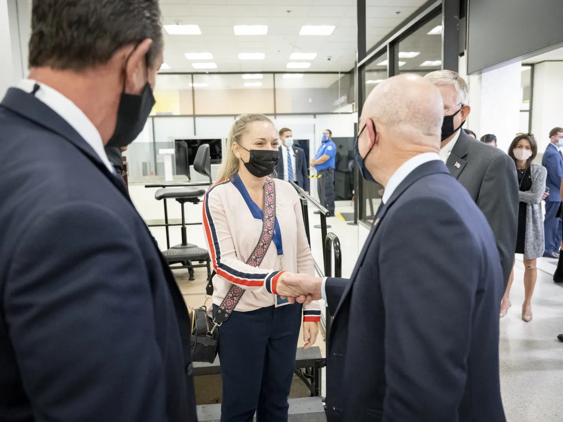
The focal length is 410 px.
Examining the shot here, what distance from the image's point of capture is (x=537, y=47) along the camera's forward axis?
8.64 ft

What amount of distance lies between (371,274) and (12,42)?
227 cm

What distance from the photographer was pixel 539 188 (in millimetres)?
3926

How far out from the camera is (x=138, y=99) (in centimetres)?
73

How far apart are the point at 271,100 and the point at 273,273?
37.1 feet

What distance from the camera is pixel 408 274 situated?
89 cm

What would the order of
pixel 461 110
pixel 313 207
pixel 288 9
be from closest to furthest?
1. pixel 461 110
2. pixel 288 9
3. pixel 313 207

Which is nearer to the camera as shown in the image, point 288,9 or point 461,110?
point 461,110

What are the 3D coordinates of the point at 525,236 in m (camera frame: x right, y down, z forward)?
(2.30, 0.24, 3.85)

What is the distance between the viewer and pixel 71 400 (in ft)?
1.80

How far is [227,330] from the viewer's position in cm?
161

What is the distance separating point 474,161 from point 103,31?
1.69 m

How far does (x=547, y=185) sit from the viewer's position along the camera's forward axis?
5.59 meters

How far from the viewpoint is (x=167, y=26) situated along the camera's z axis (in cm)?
769

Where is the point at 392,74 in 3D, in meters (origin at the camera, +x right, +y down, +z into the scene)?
(1.14, -1.40, 4.17)

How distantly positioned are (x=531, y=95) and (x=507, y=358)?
9.02 meters

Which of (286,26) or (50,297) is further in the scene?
(286,26)

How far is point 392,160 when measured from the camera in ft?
3.58

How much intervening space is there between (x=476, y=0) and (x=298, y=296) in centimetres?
303

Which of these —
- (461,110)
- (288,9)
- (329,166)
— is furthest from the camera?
(329,166)

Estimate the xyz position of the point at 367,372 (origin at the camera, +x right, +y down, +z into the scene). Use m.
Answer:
(0.22, 0.42, 1.05)

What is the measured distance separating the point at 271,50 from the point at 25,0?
7.95 metres

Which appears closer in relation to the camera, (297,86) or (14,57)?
(14,57)
